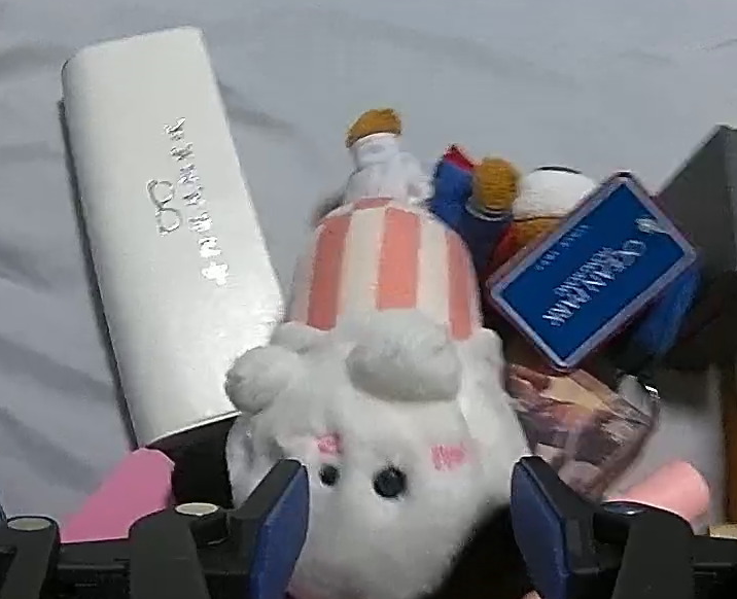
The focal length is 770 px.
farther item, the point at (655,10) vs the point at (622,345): the point at (655,10)
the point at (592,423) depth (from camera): 23.7 cm
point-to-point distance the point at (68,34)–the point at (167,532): 28.7 cm
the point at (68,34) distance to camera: 31.6 cm
